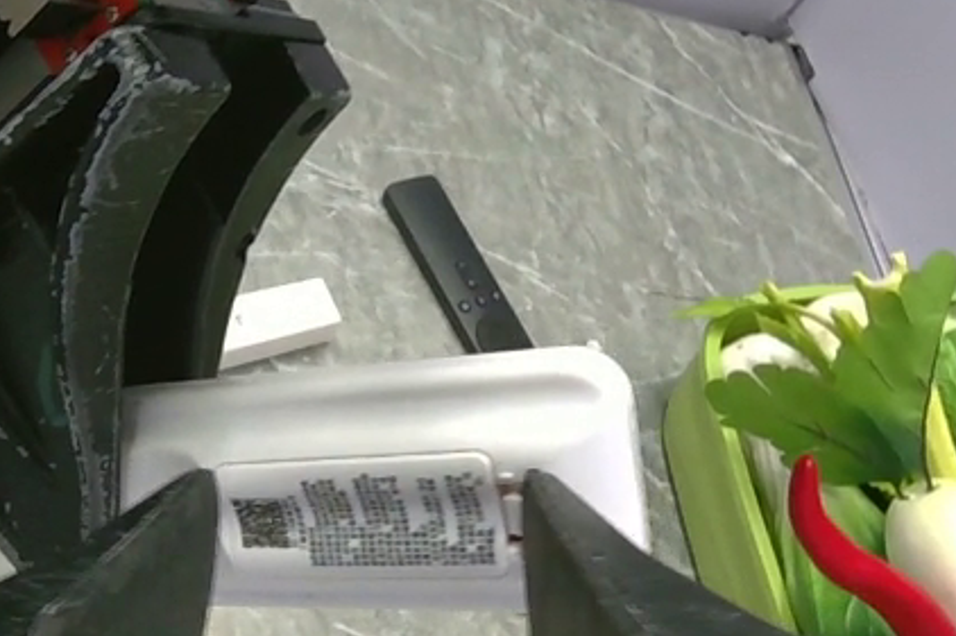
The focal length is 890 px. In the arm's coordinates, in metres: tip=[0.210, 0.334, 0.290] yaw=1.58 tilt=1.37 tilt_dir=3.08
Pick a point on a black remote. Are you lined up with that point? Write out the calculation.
Black remote: at (458, 290)
Going straight down, the gripper lands at: (342, 519)
Offset right in the image ≈ 0.137 m
Offset up in the image ≈ 0.243 m
Image right, in the arm's axes = (cos(yaw), sin(yaw)) = (cos(1.58), sin(1.58)) = (-0.009, 1.000)
Image up, in the arm's axes = (-sin(yaw), cos(yaw)) = (-1.000, -0.009)
Move = offset right · image right + offset up · image up = 0.137 · (-0.009, 1.000) + 0.243 · (-1.000, -0.009) = (-0.244, 0.135) m
Goal = tip + move = (0.210, 0.334) + (-0.244, 0.135) = (-0.034, 0.469) m
Distance to move = √((-0.244)² + 0.135²) = 0.279 m
Lined up (within 0.02 m)? 0.279 ≥ 0.02, so no
